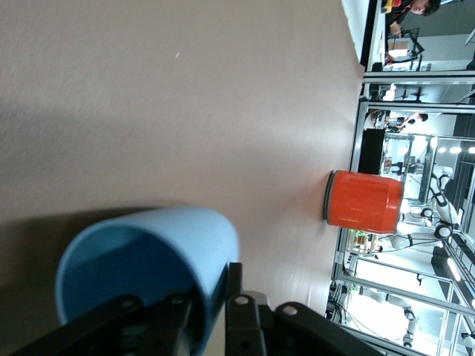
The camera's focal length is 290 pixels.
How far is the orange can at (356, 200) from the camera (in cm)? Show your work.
Actual size ≈ 19.7 cm
Edges: (325, 195), (399, 208)
Size in the image = √((399 − 325)² + (208 − 195)²) = 75 px
Depth = focal length × actual size / size in the image = 290 × 19.7 / 75 = 76.2 cm
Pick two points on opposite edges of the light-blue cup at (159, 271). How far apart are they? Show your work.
Actual size ≈ 7.7 cm
Edges: (66, 250), (223, 286)
Size in the image = √((223 − 66)² + (286 − 250)²) = 161 px
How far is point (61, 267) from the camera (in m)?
0.133
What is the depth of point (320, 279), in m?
1.077
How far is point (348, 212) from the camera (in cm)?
81.6
